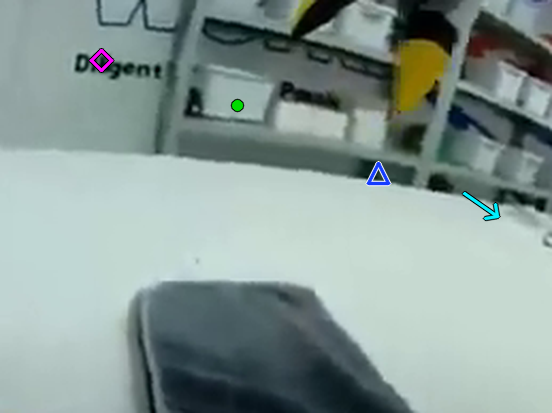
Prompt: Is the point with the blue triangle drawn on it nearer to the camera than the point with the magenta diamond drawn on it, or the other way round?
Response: The point with the magenta diamond drawn on it

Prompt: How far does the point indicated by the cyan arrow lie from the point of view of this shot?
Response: Roughly 4.1 feet

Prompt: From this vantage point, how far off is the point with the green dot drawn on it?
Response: Roughly 8.1 feet

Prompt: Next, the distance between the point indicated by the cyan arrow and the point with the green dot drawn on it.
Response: Roughly 5.3 feet

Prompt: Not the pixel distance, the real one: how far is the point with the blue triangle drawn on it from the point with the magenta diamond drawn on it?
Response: Roughly 6.7 feet

